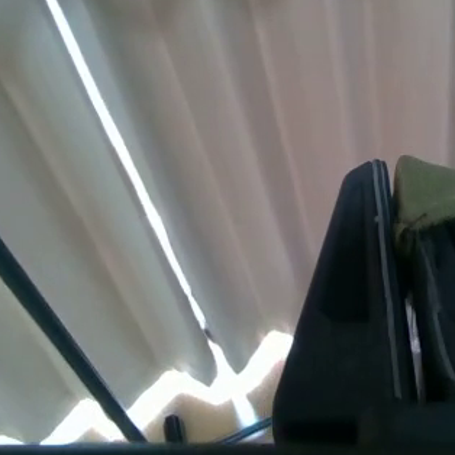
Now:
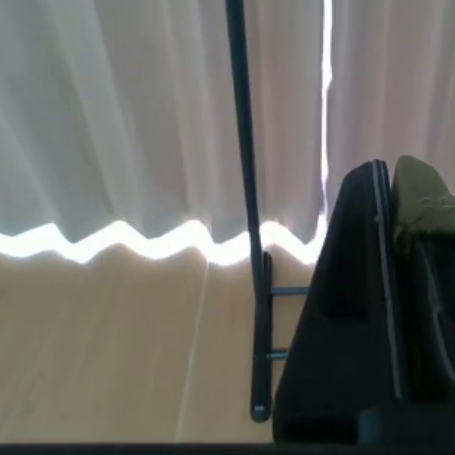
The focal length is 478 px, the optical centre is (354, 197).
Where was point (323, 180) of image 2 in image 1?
[201, 323]
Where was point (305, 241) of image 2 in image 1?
[207, 383]
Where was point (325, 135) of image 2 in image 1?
[183, 282]
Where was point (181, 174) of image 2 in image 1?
[44, 371]
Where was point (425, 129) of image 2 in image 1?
[282, 241]
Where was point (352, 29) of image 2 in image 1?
[169, 182]
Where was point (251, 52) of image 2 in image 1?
[72, 233]
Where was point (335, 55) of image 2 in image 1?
[161, 211]
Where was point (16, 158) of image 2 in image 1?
out of view
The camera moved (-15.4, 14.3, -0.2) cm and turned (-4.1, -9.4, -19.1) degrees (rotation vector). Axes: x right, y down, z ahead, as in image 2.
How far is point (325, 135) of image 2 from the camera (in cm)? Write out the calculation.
Match in image 1: (183, 282)
Lens distortion: small
With the camera's turn undone = (183, 282) rotated by (4.1, 9.4, 19.1) degrees = (255, 200)
Shift in x = 255 − 325 = -70 px
Pixels from centre = 255 − 354 = -99 px
Depth = (focal length × move right − pixels from centre × move ahead) / shift = (478 × (-15.4) − (-99) × (-0.2)) / (-70) = (-7361.2 − 19.8) / (-70) = -7381 / (-70) = 105.4 cm
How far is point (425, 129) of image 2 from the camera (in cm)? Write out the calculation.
Match in image 1: (282, 241)
Lens distortion: small
With the camera's turn undone = (282, 241) rotated by (4.1, 9.4, 19.1) degrees = (355, 194)
Shift in x = 355 − 425 = -70 px
Pixels from centre = 355 − 354 = 1 px
Depth = (focal length × move right − pixels from centre × move ahead) / shift = (478 × (-15.4) − 1 × (-0.2)) / (-70) = (-7361.2 − (-0.2)) / (-70) = -7361 / (-70) = 105.2 cm
